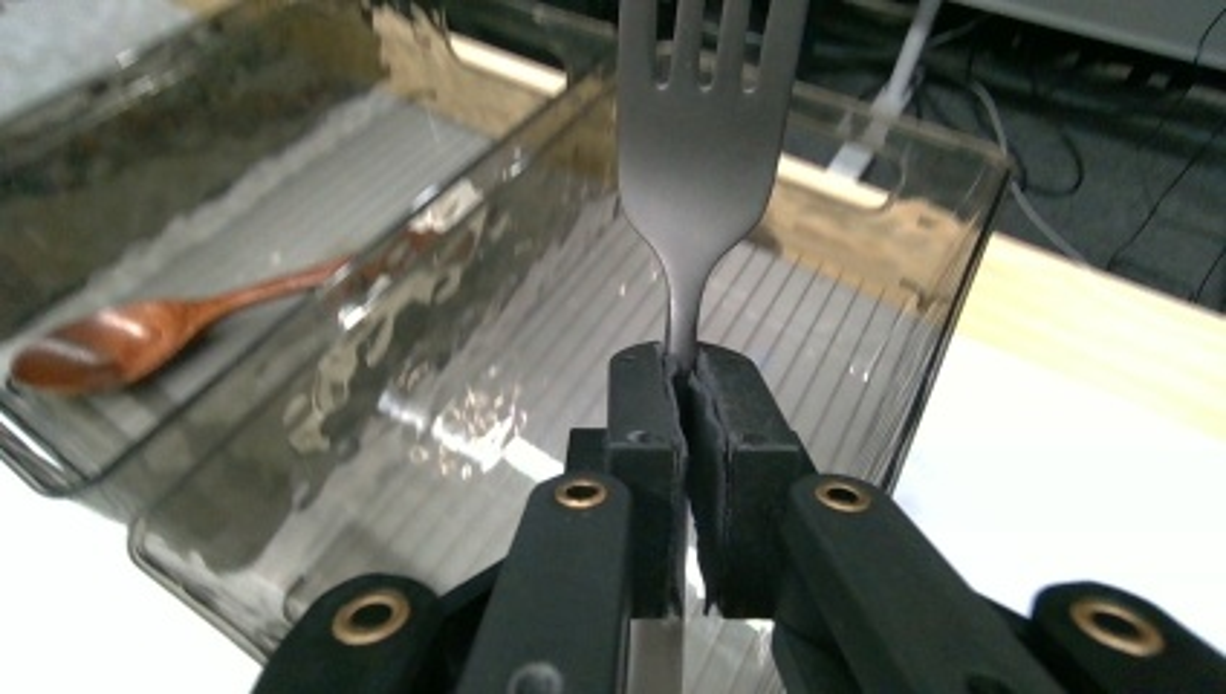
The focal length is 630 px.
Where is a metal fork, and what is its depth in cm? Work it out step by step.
Pixel: (701, 148)
Edges: (621, 185), (771, 188)
Span in the image = √((771 - 621)² + (188 - 185)²) = 150 px
Real span ≈ 2.0 cm
Depth = focal length × real span / span in the image = 630 × 2.0 / 150 = 8.4 cm
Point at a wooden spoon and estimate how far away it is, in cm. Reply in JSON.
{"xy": [177, 325], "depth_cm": 26.2}
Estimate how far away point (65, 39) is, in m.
0.370
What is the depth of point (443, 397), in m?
0.251
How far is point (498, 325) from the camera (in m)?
0.270
